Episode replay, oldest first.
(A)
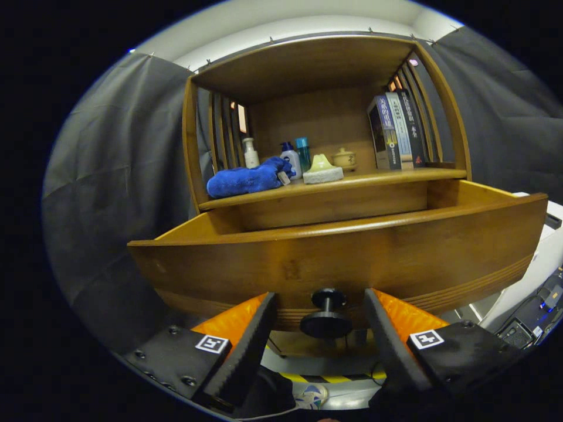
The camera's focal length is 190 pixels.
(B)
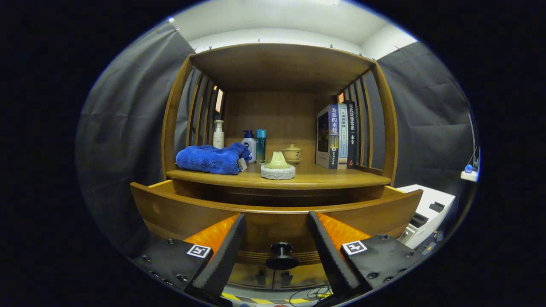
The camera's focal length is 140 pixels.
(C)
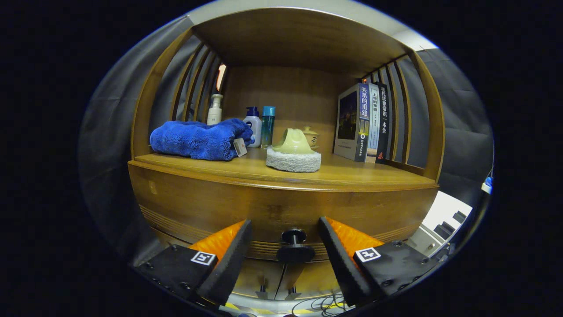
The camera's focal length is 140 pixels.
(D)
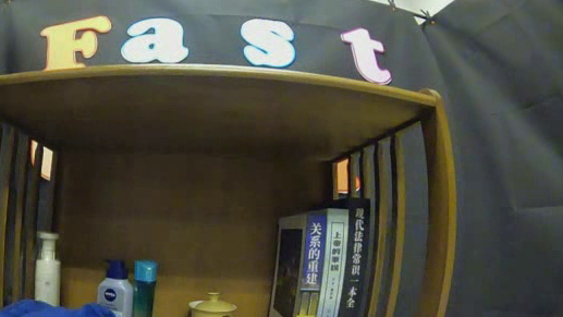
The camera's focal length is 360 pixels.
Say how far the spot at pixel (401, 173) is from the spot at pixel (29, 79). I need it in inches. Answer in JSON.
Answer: {"answer_in": 18.8}
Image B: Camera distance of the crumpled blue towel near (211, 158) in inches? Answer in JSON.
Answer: {"answer_in": 11.2}
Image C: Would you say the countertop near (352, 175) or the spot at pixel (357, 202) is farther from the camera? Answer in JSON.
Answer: {"answer": "countertop near (352, 175)"}
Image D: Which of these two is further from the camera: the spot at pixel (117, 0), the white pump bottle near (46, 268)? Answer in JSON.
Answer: {"answer": "spot at pixel (117, 0)"}
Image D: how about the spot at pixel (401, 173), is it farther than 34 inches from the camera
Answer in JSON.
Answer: {"answer": false}
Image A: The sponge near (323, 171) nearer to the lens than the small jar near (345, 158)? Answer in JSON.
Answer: {"answer": true}
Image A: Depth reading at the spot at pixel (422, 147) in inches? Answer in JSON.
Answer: {"answer_in": 14.5}
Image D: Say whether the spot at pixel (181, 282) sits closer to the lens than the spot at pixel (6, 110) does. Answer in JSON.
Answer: {"answer": false}
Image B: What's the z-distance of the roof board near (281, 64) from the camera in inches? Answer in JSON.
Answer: {"answer_in": 13.5}
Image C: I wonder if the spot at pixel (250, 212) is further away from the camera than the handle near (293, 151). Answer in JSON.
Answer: {"answer": false}
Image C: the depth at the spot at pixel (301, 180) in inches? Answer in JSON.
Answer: {"answer_in": 5.8}
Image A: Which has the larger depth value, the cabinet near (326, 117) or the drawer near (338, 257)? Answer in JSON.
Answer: {"answer": "cabinet"}
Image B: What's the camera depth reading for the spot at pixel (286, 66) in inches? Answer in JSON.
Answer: {"answer_in": 14.2}
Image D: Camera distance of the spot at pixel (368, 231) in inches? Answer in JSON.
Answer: {"answer_in": 20.7}
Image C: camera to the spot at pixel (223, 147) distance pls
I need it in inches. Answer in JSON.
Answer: {"answer_in": 7.0}
